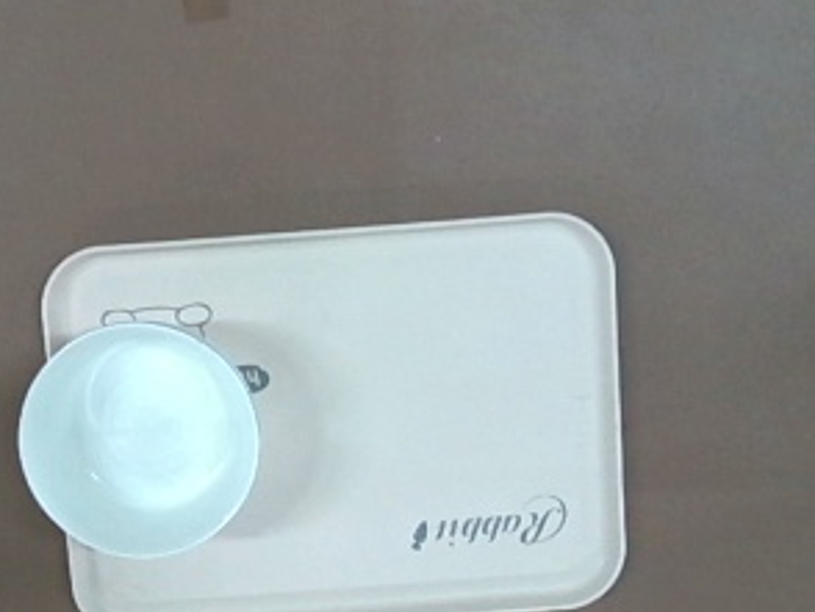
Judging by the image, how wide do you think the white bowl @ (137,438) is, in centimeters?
Approximately 11.9 centimeters.

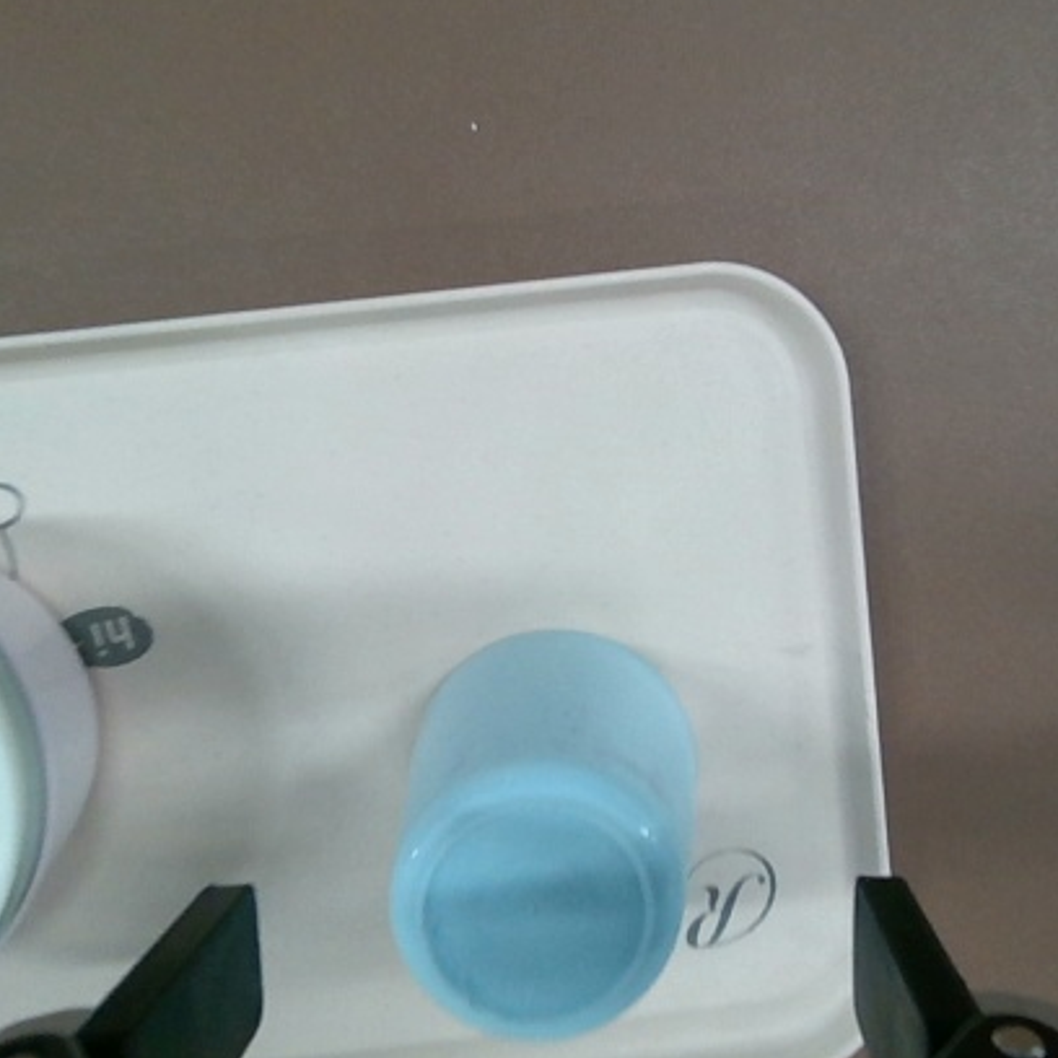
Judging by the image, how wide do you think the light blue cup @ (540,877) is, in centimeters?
Approximately 5.3 centimeters.

